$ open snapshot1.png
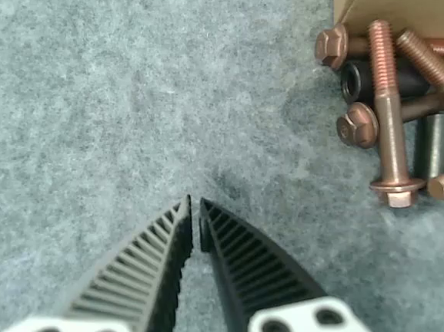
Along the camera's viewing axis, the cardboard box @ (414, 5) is 13cm out.
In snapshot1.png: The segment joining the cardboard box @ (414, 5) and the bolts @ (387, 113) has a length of 4cm.
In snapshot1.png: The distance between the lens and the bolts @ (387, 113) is 13cm.
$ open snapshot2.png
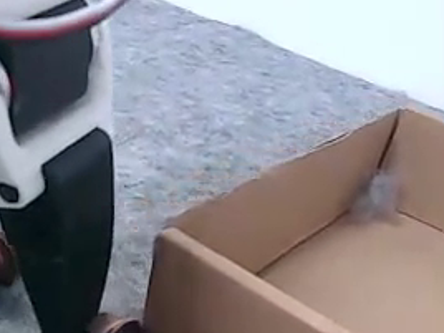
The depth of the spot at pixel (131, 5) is 48cm.
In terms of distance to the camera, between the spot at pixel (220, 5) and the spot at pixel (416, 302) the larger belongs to the spot at pixel (220, 5).
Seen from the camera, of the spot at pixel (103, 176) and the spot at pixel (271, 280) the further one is the spot at pixel (271, 280).
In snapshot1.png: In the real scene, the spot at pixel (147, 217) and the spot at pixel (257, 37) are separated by 9cm, point to point.
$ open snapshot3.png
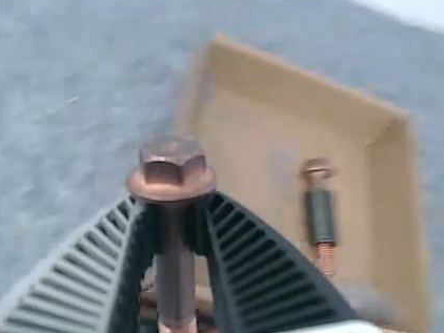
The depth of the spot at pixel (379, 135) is 36cm.
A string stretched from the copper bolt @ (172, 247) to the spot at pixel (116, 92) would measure 20cm.
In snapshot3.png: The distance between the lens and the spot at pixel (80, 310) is 8cm.
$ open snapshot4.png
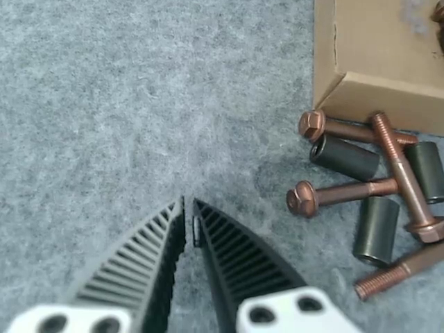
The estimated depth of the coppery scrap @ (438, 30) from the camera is 21cm.
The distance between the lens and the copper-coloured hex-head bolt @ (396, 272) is 15cm.
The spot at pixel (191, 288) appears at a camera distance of 15cm.
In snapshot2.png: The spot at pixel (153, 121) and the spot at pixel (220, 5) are 17cm apart.
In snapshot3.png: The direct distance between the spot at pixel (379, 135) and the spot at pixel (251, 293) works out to 30cm.
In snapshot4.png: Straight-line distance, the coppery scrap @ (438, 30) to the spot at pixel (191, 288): 22cm.
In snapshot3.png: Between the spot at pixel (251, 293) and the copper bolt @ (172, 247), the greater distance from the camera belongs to the copper bolt @ (172, 247).
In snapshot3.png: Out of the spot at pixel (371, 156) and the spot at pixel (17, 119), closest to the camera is the spot at pixel (17, 119).
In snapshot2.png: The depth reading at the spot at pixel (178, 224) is 20cm.
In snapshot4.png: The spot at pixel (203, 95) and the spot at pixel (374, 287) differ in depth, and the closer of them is the spot at pixel (374, 287).
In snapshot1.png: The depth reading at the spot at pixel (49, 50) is 16cm.
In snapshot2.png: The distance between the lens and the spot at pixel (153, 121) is 34cm.
